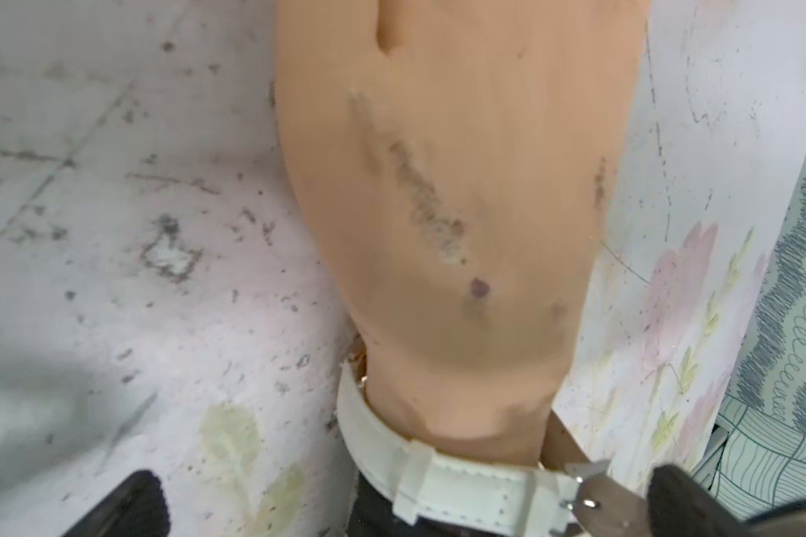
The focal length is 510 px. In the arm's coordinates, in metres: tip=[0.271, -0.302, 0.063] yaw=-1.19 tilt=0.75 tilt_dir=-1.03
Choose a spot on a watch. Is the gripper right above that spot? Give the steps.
Watch: pixel (463, 497)
Going straight down, the gripper lands at: (281, 377)
Offset right in the image ≈ 0.021 m
Offset up in the image ≈ -0.018 m
Image right, in the arm's axes = (cos(yaw), sin(yaw)) = (cos(-1.19), sin(-1.19)) = (0.372, -0.928)
Image up, in the arm's axes = (-sin(yaw), cos(yaw)) = (0.928, 0.372)
Move = offset right · image right + offset up · image up = 0.021 · (0.372, -0.928) + (-0.018) · (0.928, 0.372) = (-0.009, -0.026) m
New position = tip + move = (0.271, -0.302) + (-0.009, -0.026) = (0.262, -0.328) m
Distance to move = √((-0.009)² + (-0.026)²) = 0.028 m
Lined up (within 0.02 m)? 0.028 ≥ 0.02, so no
